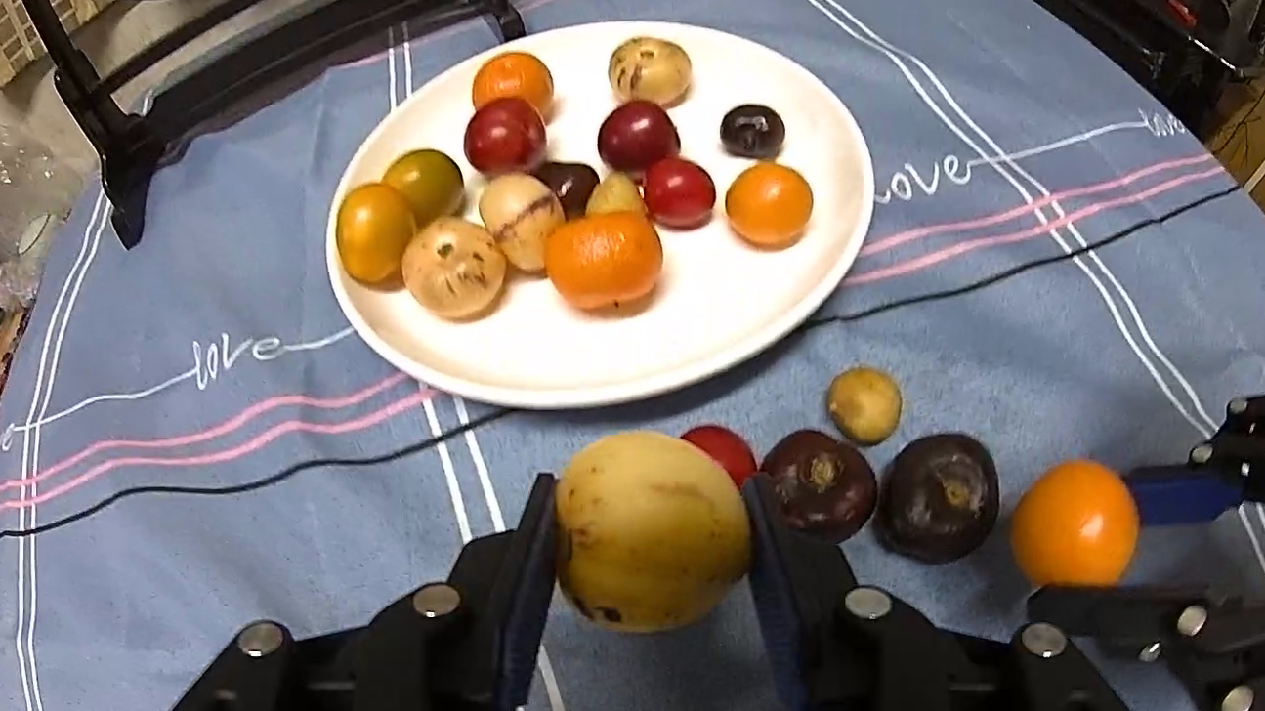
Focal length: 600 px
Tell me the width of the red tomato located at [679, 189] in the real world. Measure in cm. 3.1 centimeters
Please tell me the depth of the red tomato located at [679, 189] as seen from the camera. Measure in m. 0.252 meters
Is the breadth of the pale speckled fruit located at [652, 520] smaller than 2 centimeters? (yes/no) no
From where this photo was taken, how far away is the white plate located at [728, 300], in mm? 246 millimeters
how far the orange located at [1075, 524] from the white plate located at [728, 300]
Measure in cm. 16.2 centimeters
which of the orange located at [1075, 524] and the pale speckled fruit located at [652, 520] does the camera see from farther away the orange
